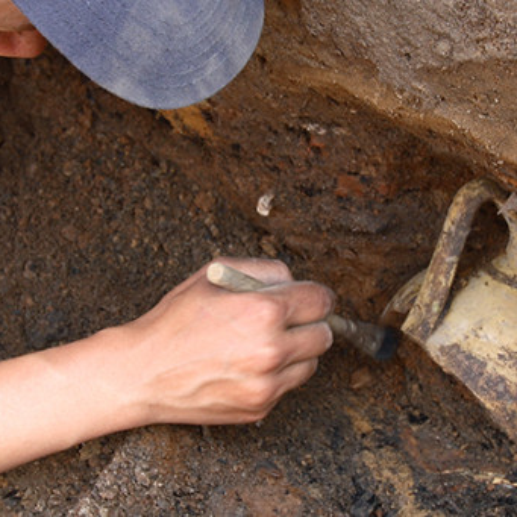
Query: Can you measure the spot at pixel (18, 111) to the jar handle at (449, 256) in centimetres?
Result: 47.9 centimetres.
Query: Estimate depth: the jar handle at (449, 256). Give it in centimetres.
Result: 97.2 centimetres.
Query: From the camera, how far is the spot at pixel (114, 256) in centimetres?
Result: 115.4 centimetres.
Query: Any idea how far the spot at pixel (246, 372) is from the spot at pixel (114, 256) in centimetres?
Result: 29.4 centimetres.
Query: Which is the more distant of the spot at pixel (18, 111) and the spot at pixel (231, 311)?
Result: The spot at pixel (18, 111).
